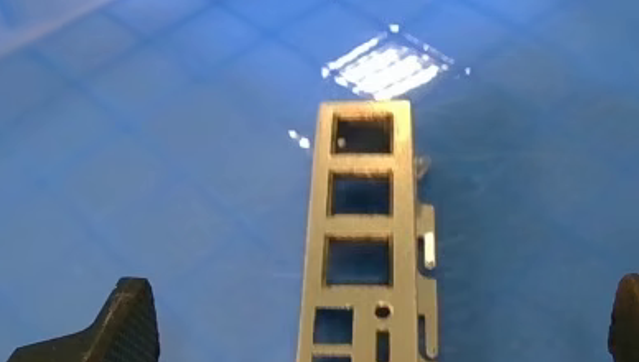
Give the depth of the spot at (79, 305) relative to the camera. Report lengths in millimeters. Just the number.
197

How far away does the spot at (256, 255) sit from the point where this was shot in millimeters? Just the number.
204

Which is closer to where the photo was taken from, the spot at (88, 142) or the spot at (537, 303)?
spot at (537, 303)

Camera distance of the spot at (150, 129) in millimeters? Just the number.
240

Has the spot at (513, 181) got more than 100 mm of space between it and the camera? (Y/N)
Y

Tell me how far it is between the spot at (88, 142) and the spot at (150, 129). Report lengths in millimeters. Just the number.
21

